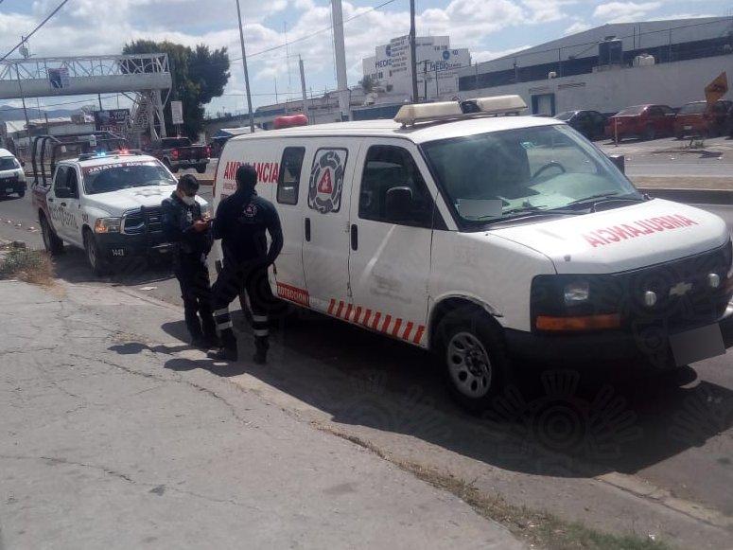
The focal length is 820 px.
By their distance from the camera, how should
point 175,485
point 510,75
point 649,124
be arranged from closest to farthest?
1. point 175,485
2. point 649,124
3. point 510,75

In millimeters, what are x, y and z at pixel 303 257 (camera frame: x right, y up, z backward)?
(-574, 163, -7453)

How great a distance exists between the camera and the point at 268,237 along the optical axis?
809 cm

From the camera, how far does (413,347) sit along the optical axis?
25.3 ft

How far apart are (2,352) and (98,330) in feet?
3.50

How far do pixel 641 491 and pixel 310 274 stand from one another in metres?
3.66

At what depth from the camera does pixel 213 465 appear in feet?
15.1

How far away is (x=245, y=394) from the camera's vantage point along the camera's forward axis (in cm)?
600

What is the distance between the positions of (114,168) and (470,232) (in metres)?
9.35

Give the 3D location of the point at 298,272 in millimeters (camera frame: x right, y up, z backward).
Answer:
(-626, 26, -7574)

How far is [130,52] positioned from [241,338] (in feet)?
239

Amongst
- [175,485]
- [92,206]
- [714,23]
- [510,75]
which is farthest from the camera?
[510,75]

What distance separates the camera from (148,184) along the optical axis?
13.4m

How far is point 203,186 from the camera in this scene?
92.5 ft

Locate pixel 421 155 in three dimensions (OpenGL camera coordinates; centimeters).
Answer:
(41, 88, -609)

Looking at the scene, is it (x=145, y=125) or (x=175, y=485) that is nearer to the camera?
(x=175, y=485)

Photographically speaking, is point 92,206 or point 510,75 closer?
point 92,206

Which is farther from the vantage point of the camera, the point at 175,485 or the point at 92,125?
the point at 92,125

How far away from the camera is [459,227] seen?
18.6 feet

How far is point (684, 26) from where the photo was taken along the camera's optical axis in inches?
2354

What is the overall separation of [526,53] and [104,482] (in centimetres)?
6425

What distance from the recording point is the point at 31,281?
10867 mm

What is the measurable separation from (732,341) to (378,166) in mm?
2893
